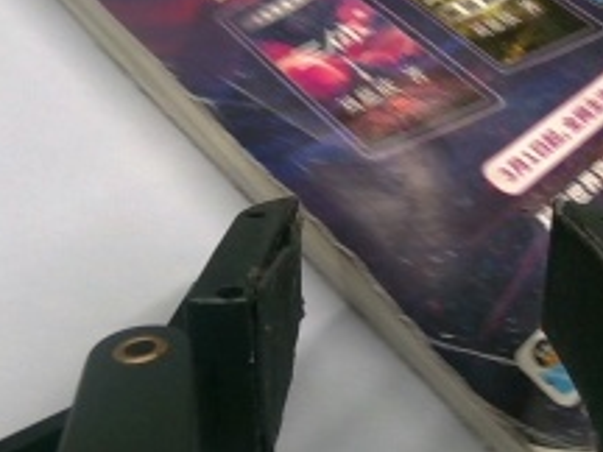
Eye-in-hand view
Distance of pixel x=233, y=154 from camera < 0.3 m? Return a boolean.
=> True
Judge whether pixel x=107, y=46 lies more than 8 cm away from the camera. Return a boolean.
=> True
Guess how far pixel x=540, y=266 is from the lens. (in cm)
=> Depth: 11.9 cm.
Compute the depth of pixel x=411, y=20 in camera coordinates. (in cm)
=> I'd estimate 15.9 cm.
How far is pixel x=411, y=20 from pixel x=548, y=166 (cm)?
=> About 5.5 cm, straight-line.
